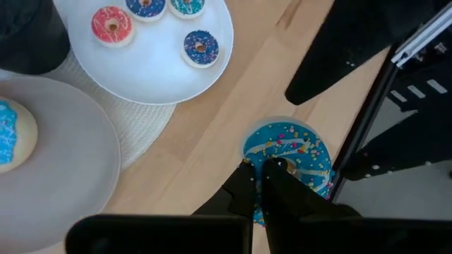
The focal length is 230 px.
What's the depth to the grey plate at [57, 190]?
About 25.8cm.
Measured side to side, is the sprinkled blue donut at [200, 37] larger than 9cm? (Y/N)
N.
